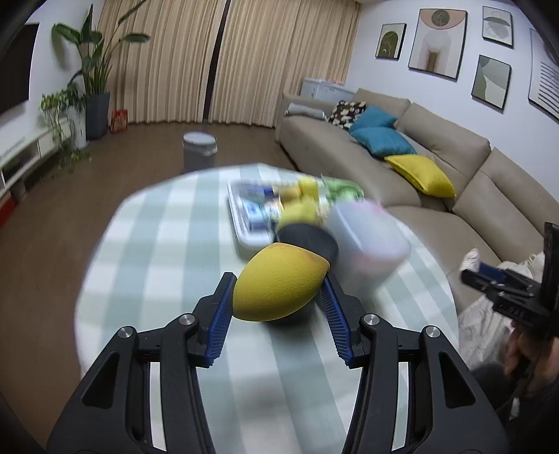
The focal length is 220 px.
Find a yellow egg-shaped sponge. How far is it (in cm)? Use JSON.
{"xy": [279, 284], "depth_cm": 9.9}
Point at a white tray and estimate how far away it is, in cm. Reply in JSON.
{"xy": [240, 224], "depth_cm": 34.2}
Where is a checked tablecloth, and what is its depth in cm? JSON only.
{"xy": [174, 244], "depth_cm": 31.1}
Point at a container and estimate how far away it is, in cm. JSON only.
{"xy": [367, 241], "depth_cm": 21.5}
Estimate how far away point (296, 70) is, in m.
2.312
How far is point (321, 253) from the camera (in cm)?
19.8
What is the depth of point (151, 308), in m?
0.219
